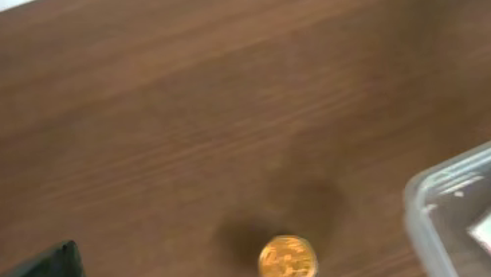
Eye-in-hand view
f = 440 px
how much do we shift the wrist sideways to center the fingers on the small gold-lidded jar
0.8 cm left
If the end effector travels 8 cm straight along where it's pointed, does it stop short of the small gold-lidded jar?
Yes
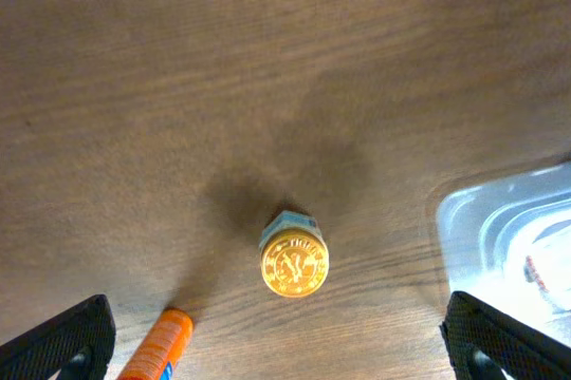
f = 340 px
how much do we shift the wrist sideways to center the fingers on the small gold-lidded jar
0.8 cm right
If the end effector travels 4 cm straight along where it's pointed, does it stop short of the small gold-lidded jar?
Yes
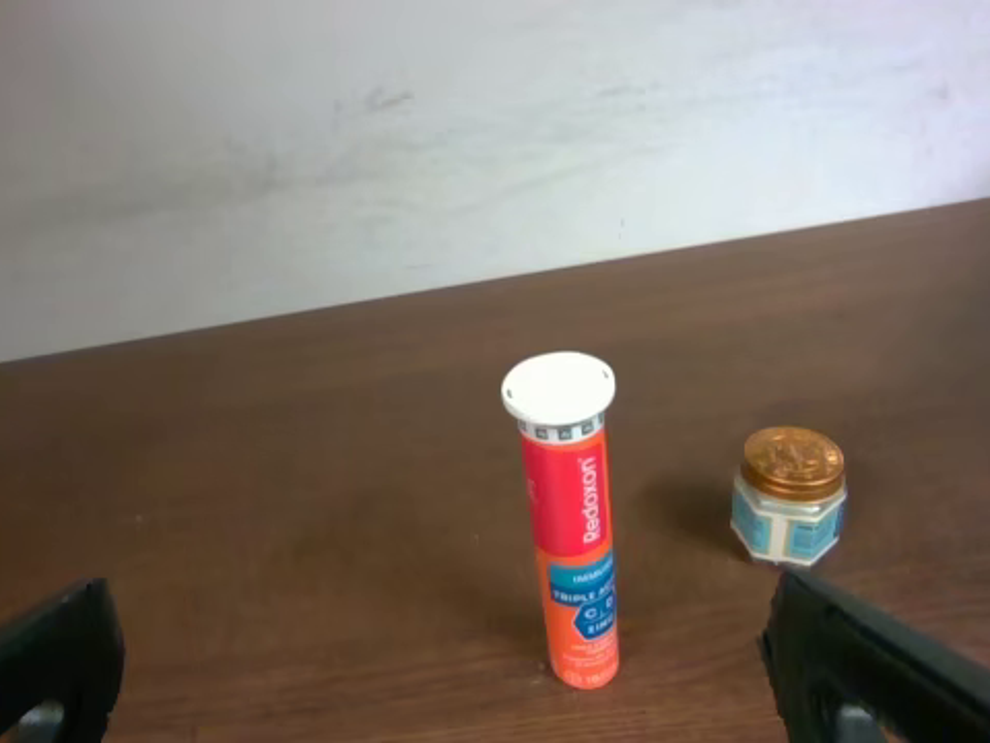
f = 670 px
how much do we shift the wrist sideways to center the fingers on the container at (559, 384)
3.3 cm right
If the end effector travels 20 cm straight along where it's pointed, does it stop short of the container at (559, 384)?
No
